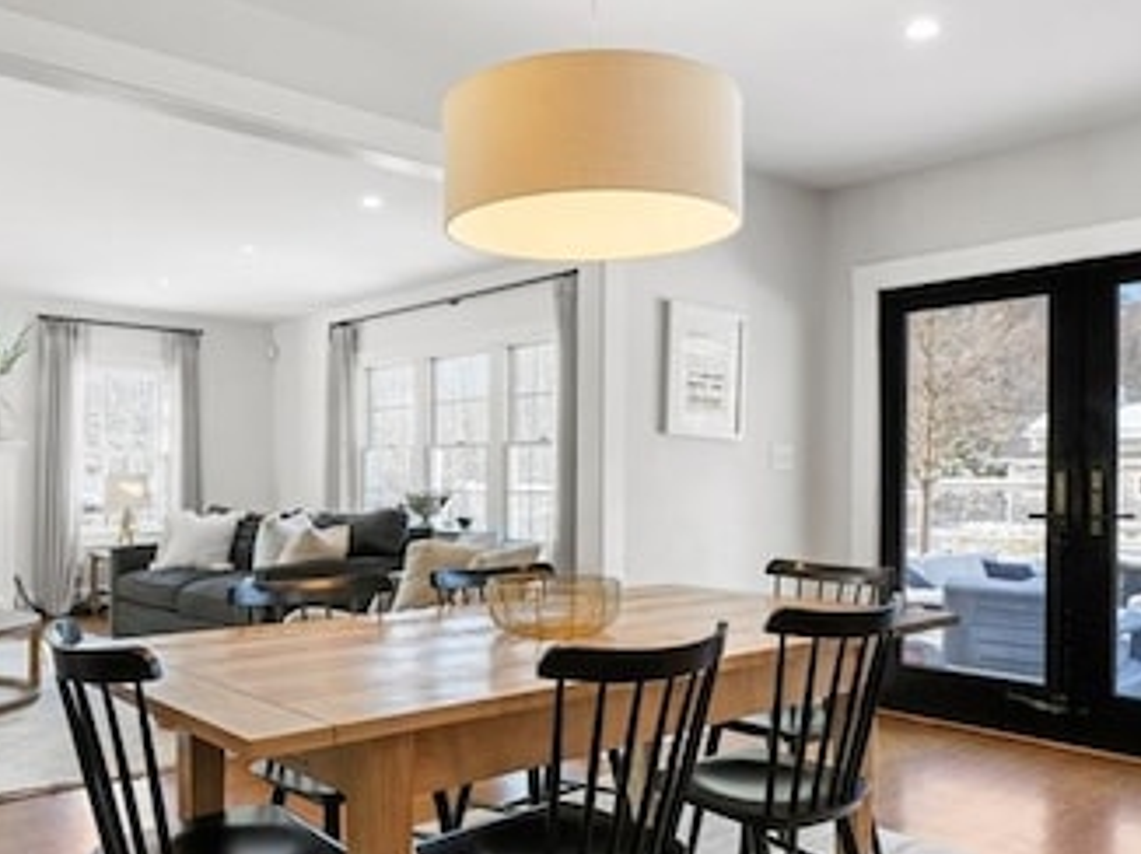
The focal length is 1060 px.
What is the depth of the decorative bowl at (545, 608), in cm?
251.6
